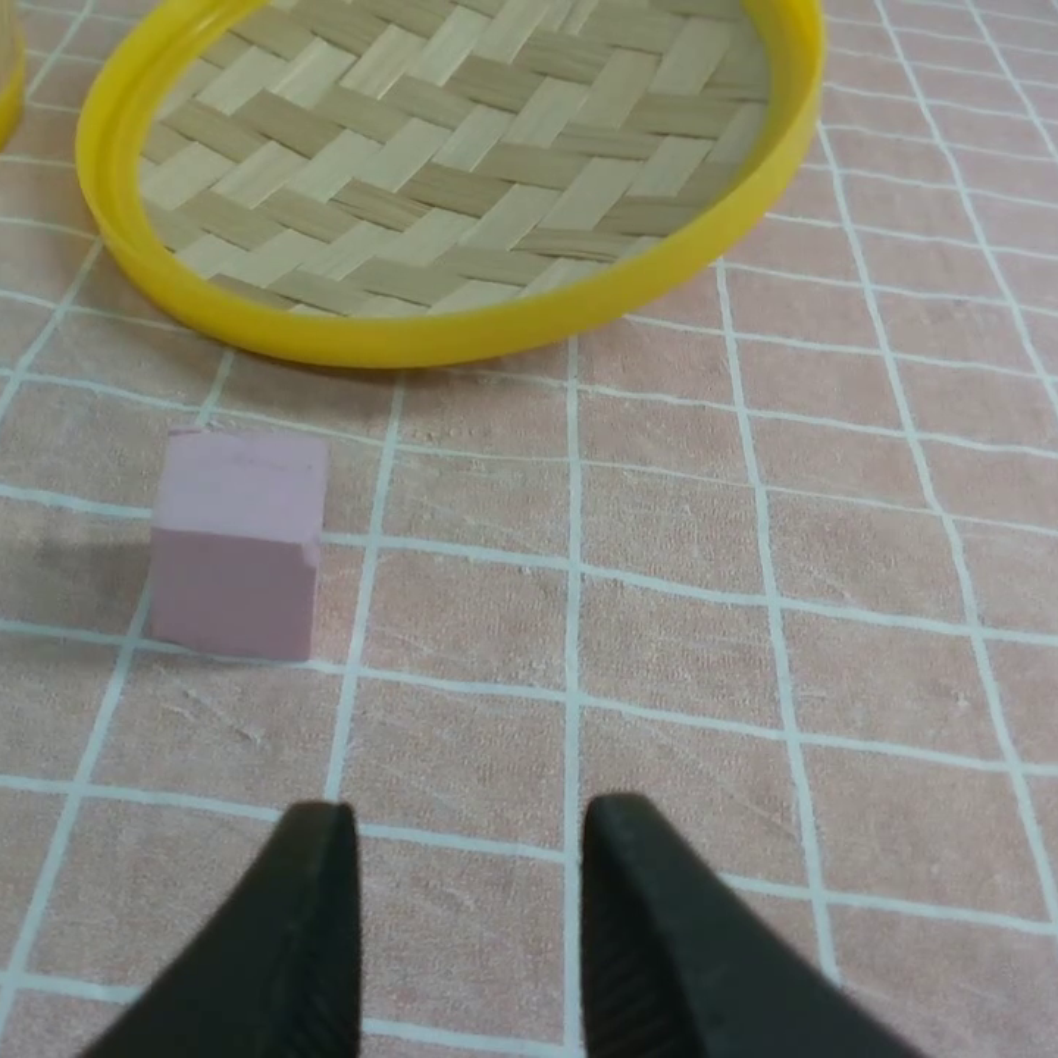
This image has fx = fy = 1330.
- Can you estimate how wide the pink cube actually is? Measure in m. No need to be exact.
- 0.03 m
